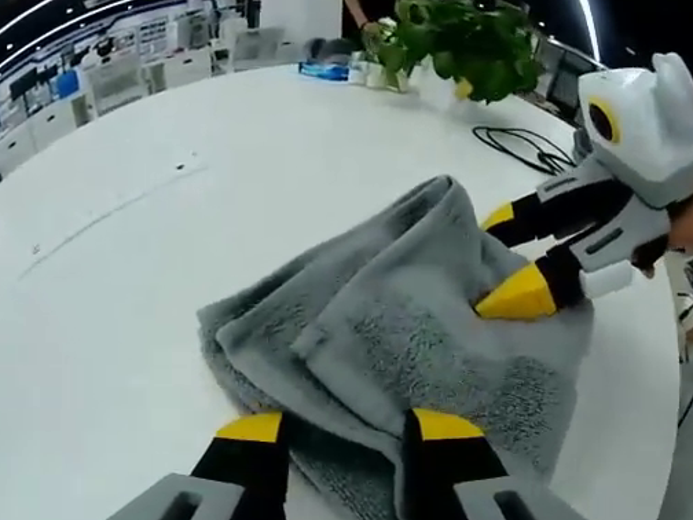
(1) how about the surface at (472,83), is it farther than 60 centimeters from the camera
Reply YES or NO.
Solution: NO
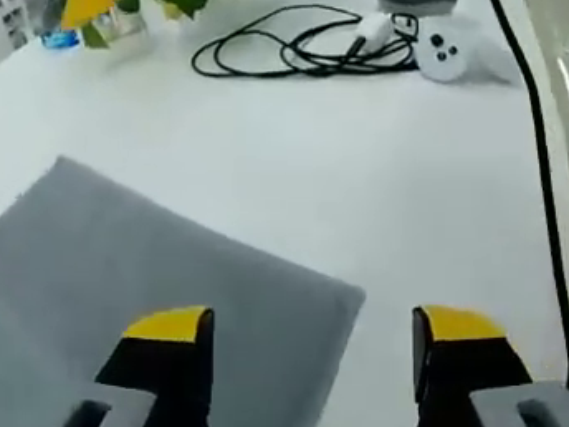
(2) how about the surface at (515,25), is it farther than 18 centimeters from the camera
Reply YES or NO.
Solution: YES
